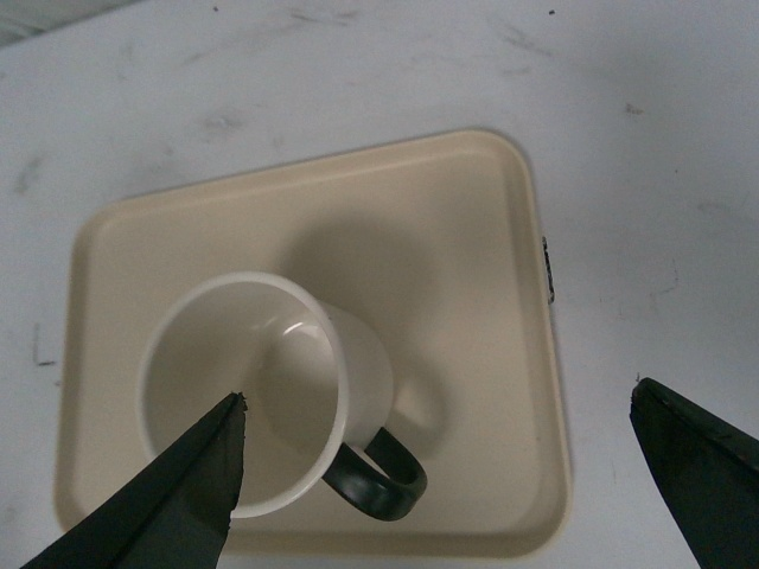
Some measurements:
[INFO] the mug at <255, 384> axial distance ahead of gripper: 132 mm.
[INFO] the mug at <255, 384> L/R of the gripper: Left.
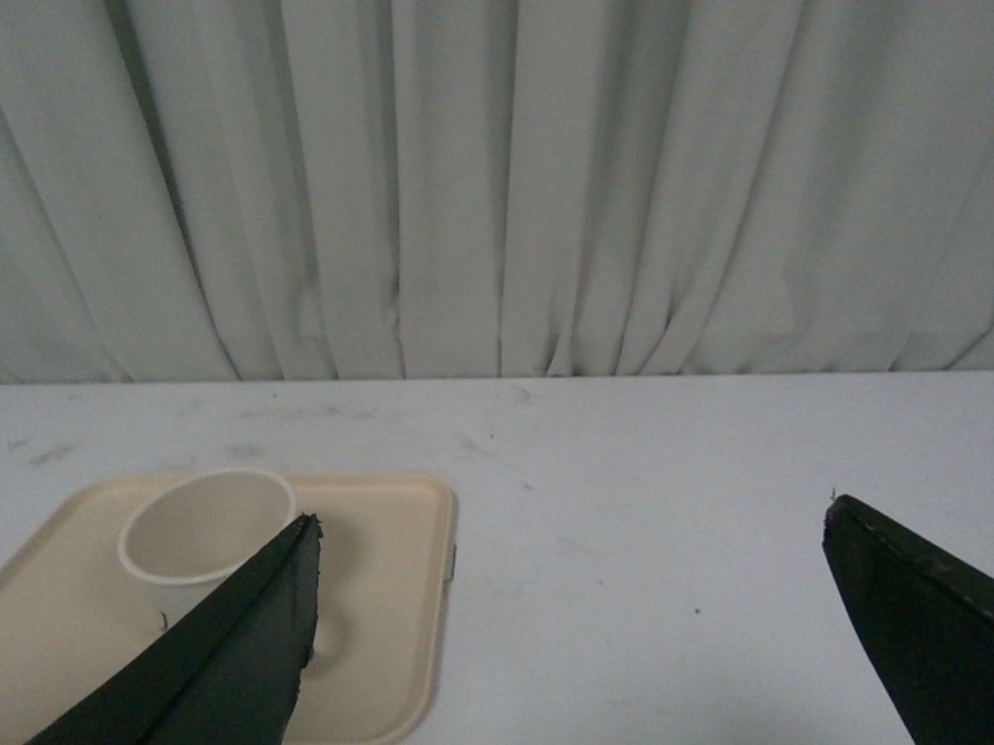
[INFO] the plate at <396, 607> axial distance ahead of gripper: 197 mm.
[INFO] the plate at <396, 607> L/R of the gripper: Left.
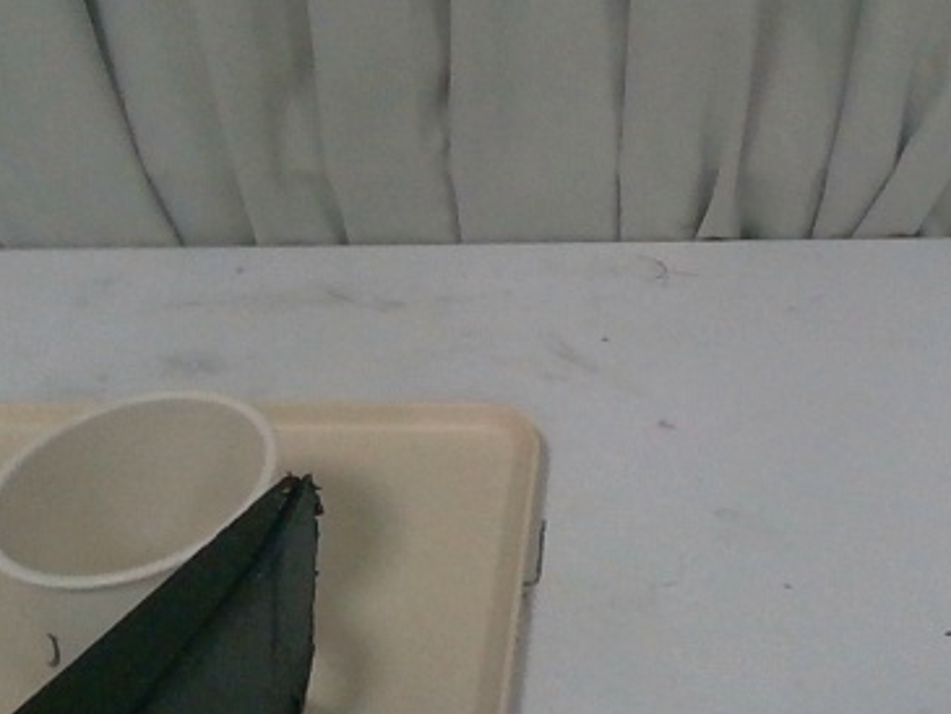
[INFO] the mug at <128, 485> axial distance ahead of gripper: 220 mm.
[INFO] the mug at <128, 485> L/R of the gripper: Left.
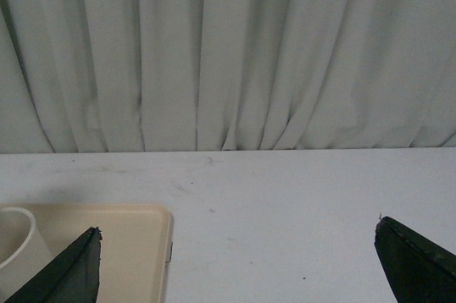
[INFO] the mug at <6, 239> axial distance ahead of gripper: 179 mm.
[INFO] the mug at <6, 239> L/R of the gripper: Left.
